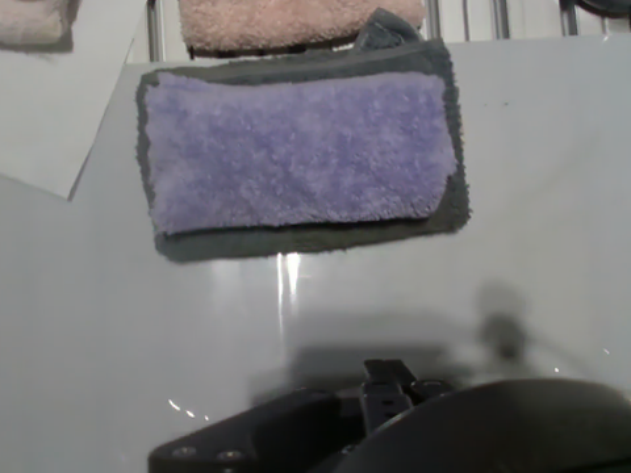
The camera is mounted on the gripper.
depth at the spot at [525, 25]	40.2cm
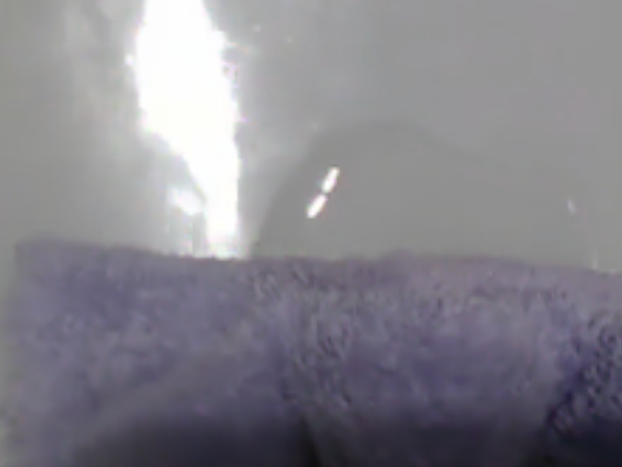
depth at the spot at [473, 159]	24.8cm
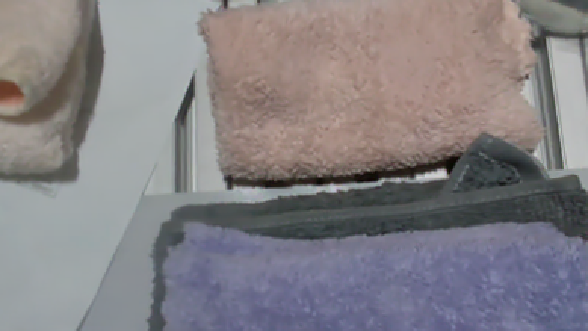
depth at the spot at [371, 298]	24.3cm
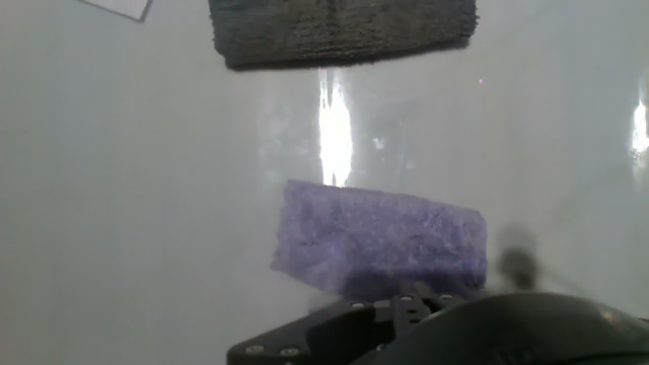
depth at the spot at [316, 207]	32.2cm
